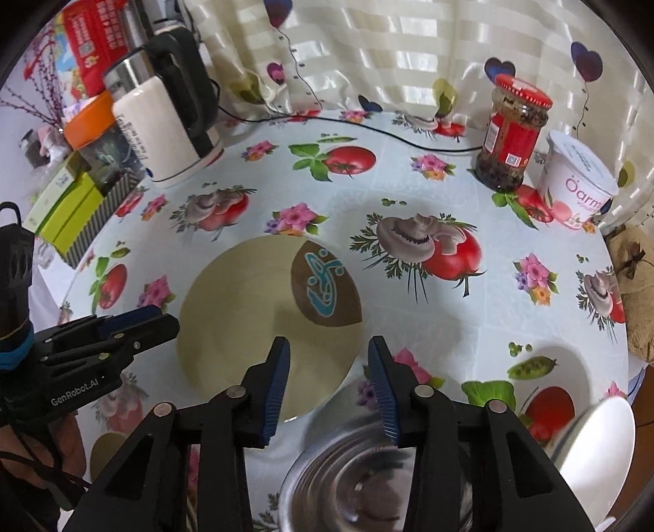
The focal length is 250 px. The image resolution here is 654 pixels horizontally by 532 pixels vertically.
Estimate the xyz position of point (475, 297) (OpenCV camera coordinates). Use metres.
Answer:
(0.120, 0.016, 0.177)

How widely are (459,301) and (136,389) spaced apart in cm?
30.0

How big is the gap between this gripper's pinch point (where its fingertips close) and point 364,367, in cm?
5.1

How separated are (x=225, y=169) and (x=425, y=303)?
1.019 feet

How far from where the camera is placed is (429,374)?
15.5 cm

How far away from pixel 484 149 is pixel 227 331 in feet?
1.04

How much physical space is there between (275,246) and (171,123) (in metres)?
0.26

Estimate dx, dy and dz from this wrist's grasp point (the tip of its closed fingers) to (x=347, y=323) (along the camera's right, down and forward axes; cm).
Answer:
(1.3, -0.7, 3.4)

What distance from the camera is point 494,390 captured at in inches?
5.49

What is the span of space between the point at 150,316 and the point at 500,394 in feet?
0.90

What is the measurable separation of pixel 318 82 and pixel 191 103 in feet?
0.63

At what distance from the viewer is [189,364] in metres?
0.17

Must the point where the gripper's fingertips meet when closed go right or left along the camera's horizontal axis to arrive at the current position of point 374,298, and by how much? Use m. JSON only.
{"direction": "right", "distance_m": 0.035}

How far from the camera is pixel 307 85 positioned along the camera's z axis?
1.016 ft

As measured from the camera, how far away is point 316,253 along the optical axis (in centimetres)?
19.3

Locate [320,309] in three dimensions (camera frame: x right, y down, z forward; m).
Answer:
(-0.004, 0.022, 0.177)

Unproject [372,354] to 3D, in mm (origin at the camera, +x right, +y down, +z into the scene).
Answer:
(21, 35, 110)

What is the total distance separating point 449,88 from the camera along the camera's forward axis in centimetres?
24.7

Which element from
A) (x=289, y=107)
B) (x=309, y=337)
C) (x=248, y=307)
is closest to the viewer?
(x=309, y=337)

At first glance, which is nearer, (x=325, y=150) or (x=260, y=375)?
(x=260, y=375)

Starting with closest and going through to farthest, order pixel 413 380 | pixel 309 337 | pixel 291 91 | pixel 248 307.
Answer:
1. pixel 413 380
2. pixel 309 337
3. pixel 248 307
4. pixel 291 91

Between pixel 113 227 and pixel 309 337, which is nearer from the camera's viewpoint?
pixel 309 337

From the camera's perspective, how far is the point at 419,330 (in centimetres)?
17.2

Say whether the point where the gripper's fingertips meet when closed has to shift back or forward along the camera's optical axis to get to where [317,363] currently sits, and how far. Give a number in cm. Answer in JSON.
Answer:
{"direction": "forward", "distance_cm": 2.9}

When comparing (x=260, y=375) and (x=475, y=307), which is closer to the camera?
(x=260, y=375)

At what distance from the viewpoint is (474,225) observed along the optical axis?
213mm

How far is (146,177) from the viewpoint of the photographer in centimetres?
36.1
